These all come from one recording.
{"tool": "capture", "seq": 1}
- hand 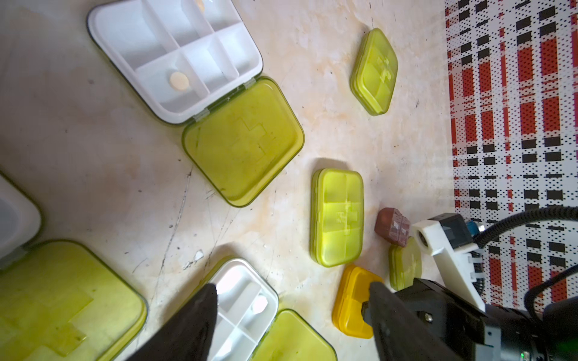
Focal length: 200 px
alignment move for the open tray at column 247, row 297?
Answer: Jog 3.3 cm to the left and 5.8 cm down.
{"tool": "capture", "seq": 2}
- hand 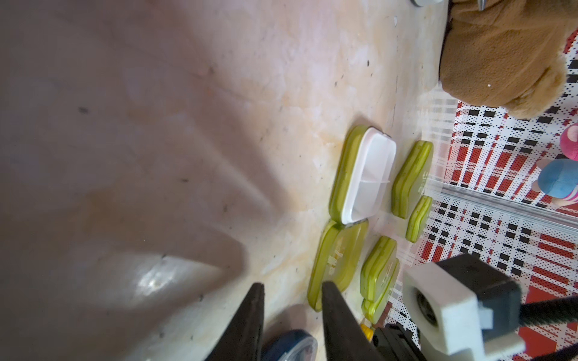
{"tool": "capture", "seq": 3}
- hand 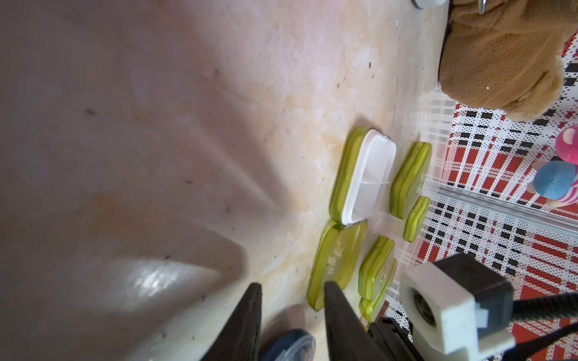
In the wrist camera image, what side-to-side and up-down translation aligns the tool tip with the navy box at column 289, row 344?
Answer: The move is 0.1 cm to the left and 6.9 cm down.
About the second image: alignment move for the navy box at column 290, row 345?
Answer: Slide 0.0 cm to the left and 6.9 cm down.
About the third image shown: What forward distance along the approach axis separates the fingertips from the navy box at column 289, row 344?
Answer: Something like 1.3 cm.
